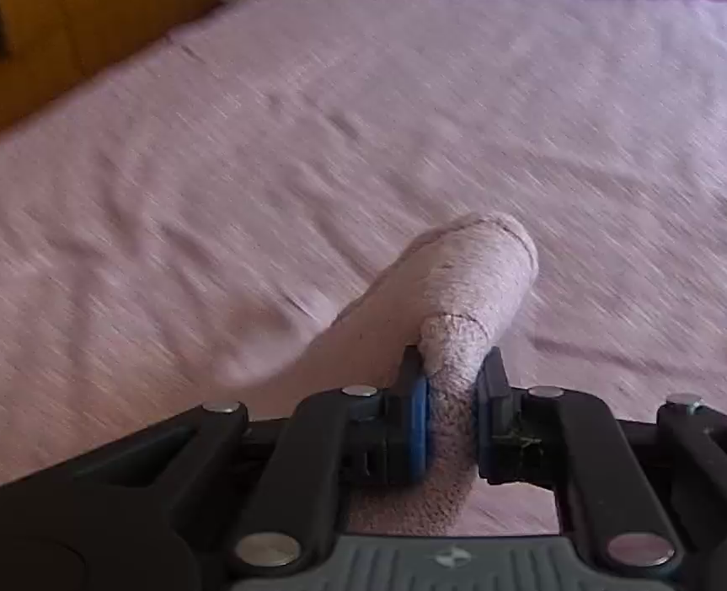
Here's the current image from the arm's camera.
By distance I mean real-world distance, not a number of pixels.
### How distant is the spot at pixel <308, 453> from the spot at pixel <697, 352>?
approx. 290 millimeters

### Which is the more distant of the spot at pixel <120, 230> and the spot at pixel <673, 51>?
the spot at pixel <673, 51>

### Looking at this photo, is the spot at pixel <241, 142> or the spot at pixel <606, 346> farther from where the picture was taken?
the spot at pixel <241, 142>

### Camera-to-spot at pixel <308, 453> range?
approx. 82 millimeters

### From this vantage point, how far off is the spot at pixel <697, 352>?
approx. 304 millimeters

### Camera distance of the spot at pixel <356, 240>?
approx. 449 millimeters

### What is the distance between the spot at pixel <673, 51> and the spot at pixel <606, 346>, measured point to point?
approx. 560 millimeters

